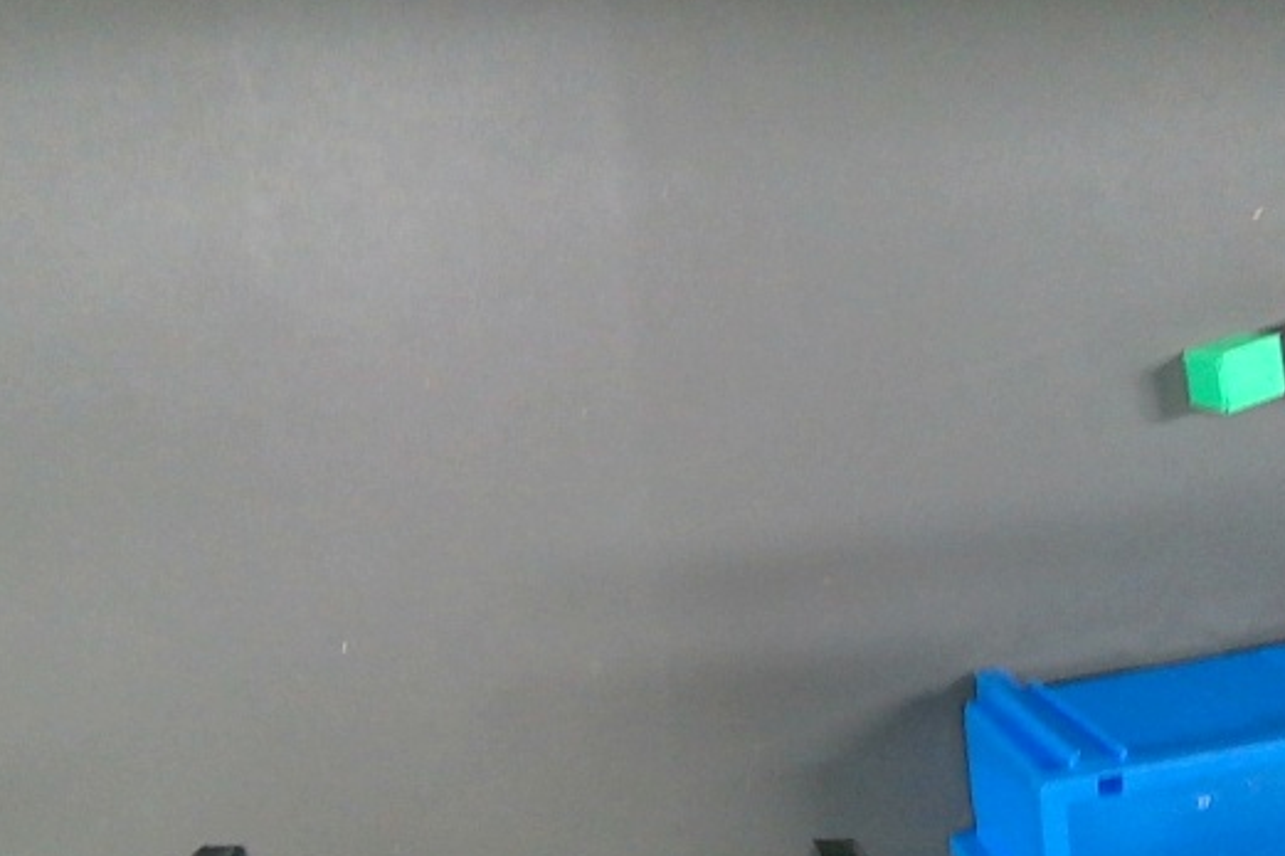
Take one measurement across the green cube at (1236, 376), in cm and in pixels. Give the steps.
Actual size ≈ 4.2 cm
Edge pixels: (1231, 339), (1241, 410)
Size in the image = √((1241 − 1231)² + (410 − 339)²) = 72 px
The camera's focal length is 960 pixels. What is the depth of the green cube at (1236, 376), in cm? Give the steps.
Depth = focal length × actual size / size in the image = 960 × 4.2 / 72 = 56.0 cm
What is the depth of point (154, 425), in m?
0.576
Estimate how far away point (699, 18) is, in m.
0.534
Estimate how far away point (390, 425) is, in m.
0.580
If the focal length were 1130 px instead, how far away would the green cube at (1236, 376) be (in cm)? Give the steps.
Depth = focal length × actual size / size in the image = 1130 × 4.2 / 72 = 65.9 cm
